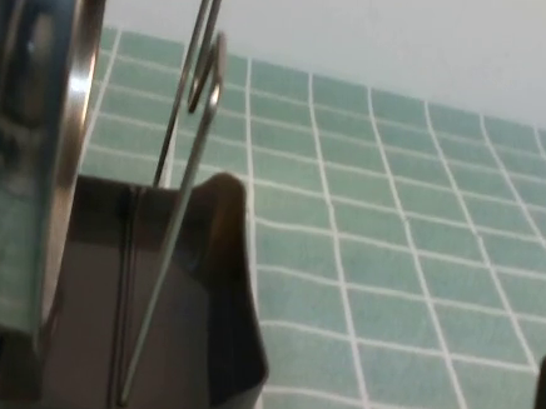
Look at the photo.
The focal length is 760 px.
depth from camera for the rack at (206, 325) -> About 37.7 cm.
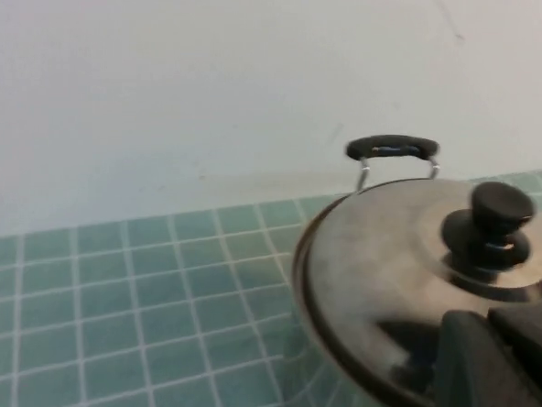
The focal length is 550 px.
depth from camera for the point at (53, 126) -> About 49.4 cm.
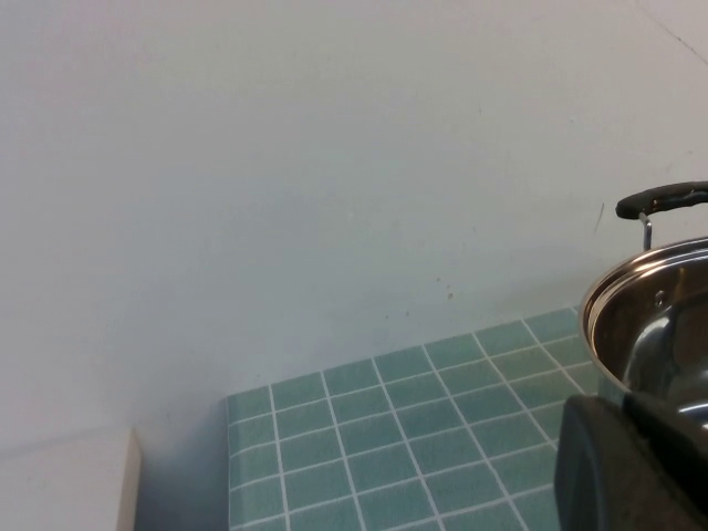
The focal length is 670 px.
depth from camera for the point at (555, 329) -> About 64.2 cm.
